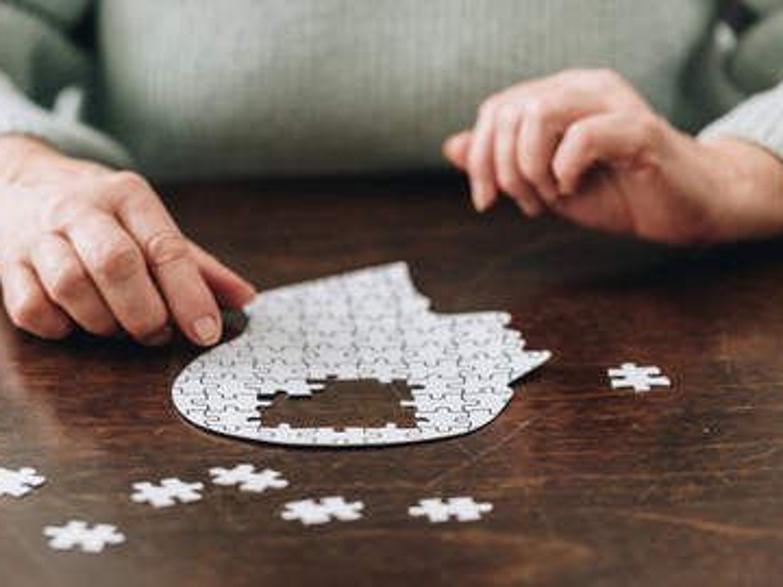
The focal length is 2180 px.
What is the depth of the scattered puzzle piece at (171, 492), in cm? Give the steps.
Endpoints: (131, 497), (204, 487)
True span ≈ 2.7 cm
Span in pixels = √((204 - 131)² + (497 - 487)²) = 74 px
Distance from the camera = focal length × true span / span in pixels = 2180 × 2.7 / 74 = 79.5 cm
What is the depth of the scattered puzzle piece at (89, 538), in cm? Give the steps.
Endpoints: (43, 533), (125, 539)
True span ≈ 2.9 cm
Span in pixels = √((125 - 43)² + (539 - 533)²) = 82 px
Distance from the camera = focal length × true span / span in pixels = 2180 × 2.9 / 82 = 77.1 cm
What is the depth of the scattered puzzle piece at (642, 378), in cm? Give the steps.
Endpoints: (607, 374), (670, 382)
True span ≈ 2.8 cm
Span in pixels = √((670 - 607)² + (382 - 374)²) = 64 px
Distance from the camera = focal length × true span / span in pixels = 2180 × 2.8 / 64 = 95.4 cm
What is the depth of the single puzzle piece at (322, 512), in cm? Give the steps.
Endpoints: (280, 515), (364, 506)
True span ≈ 3.1 cm
Span in pixels = √((364 - 280)² + (515 - 506)²) = 84 px
Distance from the camera = focal length × true span / span in pixels = 2180 × 3.1 / 84 = 80.5 cm
